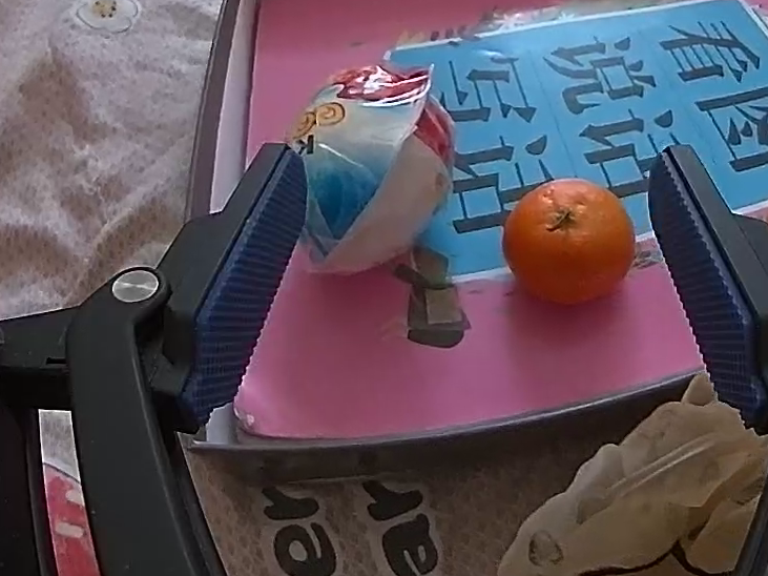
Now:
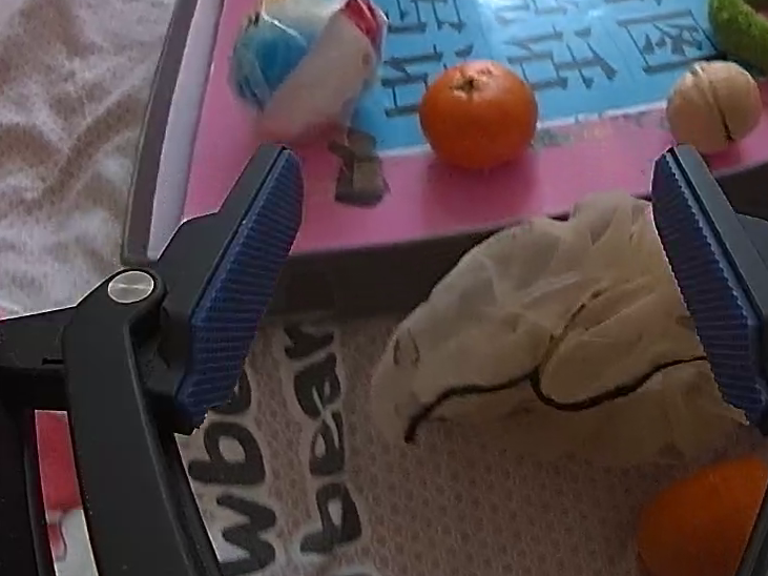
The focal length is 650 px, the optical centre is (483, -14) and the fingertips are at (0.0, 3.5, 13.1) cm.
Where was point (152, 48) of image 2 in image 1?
[175, 134]
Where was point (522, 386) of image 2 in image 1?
[665, 561]
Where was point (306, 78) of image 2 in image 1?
[376, 217]
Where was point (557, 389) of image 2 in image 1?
[703, 559]
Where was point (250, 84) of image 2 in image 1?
[312, 231]
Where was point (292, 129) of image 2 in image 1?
[360, 268]
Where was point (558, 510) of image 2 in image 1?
out of view
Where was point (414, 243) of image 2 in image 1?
[512, 402]
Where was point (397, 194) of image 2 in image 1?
[479, 331]
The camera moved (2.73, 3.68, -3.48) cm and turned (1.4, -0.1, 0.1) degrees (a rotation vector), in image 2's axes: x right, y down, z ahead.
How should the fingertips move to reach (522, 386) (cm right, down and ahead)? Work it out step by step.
Same point in image 1: (665, 561)
Lens distortion: too large to triangulate
Estimated depth ≈ 12.0 cm
Right of the camera ≈ 0.8 cm
Down from the camera ≈ 8.5 cm
From the fingertips = (right, down, depth) - fingertips = (0.8, 8.5, 12.0) - (0.0, 3.5, 13.1) = (0.8, 5.0, -1.1) cm
If I closed now, would that point be between the fingertips? no
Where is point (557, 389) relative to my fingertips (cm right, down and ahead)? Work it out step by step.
Same point in image 1: (703, 559)
Lens distortion: too large to triangulate
Estimated depth ≈ 11.7 cm
Right of the camera ≈ 1.5 cm
Down from the camera ≈ 8.5 cm
From the fingertips = (right, down, depth) - fingertips = (1.5, 8.5, 11.7) - (0.0, 3.5, 13.1) = (1.5, 5.0, -1.4) cm
If I closed now, would that point be between the fingertips? no
